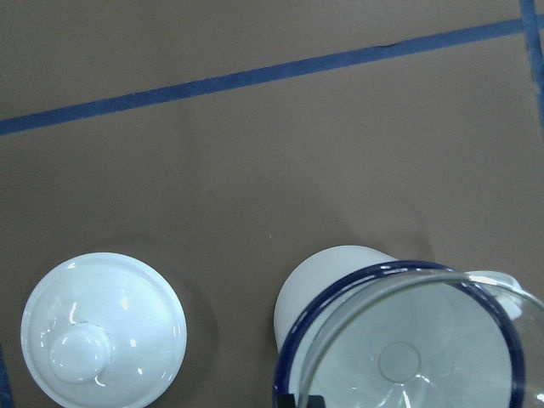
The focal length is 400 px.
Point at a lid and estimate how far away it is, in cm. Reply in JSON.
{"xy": [104, 331], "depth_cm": 23.8}
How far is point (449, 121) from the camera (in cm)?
26.4
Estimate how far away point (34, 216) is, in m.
0.27
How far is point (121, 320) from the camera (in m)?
0.25
